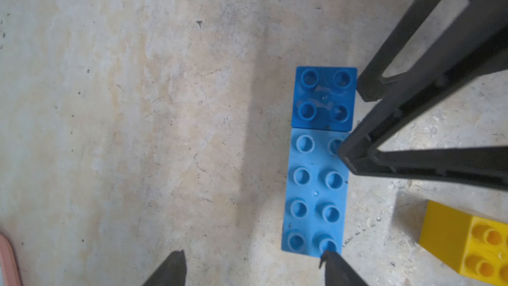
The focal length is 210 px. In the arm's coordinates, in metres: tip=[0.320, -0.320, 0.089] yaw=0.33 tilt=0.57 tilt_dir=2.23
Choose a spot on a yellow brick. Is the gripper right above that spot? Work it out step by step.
Yellow brick: pixel (489, 250)
Going straight down, the gripper lands at: (266, 212)
Gap right in the image ≈ 0.123 m
Gap up in the image ≈ -0.004 m
Image right, in the arm's axes = (cos(yaw), sin(yaw)) = (cos(0.33), sin(0.33)) = (0.946, 0.324)
Image up, in the arm's axes = (-sin(yaw), cos(yaw)) = (-0.324, 0.946)
Move = gap right · image right + gap up · image up = 0.123 · (0.946, 0.324) + (-0.004) · (-0.324, 0.946) = (0.118, 0.036) m
Goal = tip + move = (0.320, -0.320) + (0.118, 0.036) = (0.438, -0.284) m
Length of the move = √(0.118² + 0.036²) = 0.123 m
Lined up (within 0.02 m)? 0.123 ≥ 0.02, so no
